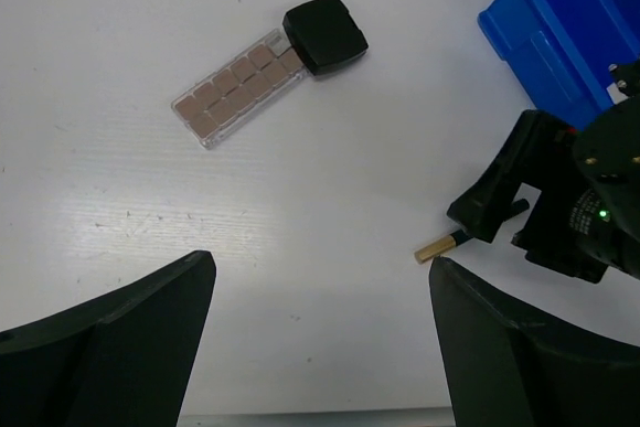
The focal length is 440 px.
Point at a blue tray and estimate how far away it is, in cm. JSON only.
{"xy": [541, 51], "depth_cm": 40.7}
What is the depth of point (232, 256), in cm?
38.7
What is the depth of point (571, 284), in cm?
44.5
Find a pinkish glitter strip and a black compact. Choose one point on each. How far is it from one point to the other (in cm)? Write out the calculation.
Pinkish glitter strip: pixel (236, 91), depth ≈ 39.7 cm
Black compact: pixel (326, 33), depth ≈ 40.5 cm
Gap in the image plane ≈ 9.9 cm
Depth gap = 40.5 - 39.7 = 0.8 cm
Distance = √(gap in the image plane² + depth gap²) = √(9.9² + 0.8²) = 9.9 cm
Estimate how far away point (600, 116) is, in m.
0.215
